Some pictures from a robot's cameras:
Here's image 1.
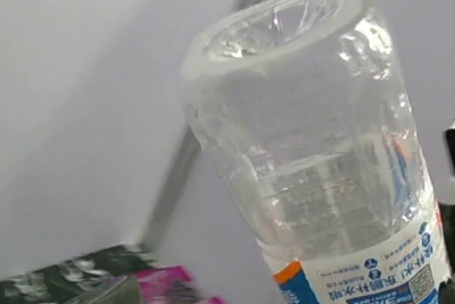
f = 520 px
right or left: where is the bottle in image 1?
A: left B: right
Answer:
B
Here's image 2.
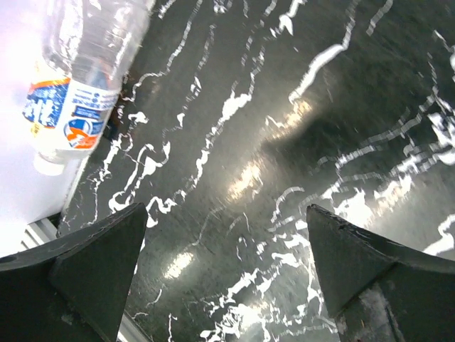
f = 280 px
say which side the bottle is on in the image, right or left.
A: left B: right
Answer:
A
